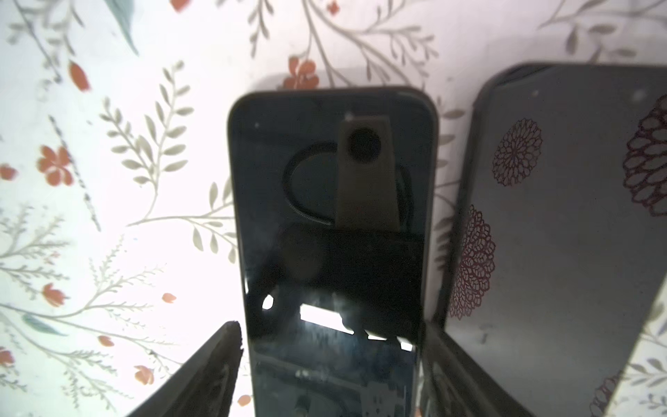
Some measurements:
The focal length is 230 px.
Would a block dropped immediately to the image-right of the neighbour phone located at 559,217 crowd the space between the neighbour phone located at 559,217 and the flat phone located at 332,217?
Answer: No
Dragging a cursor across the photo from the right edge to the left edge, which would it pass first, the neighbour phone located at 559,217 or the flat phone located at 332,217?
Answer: The neighbour phone
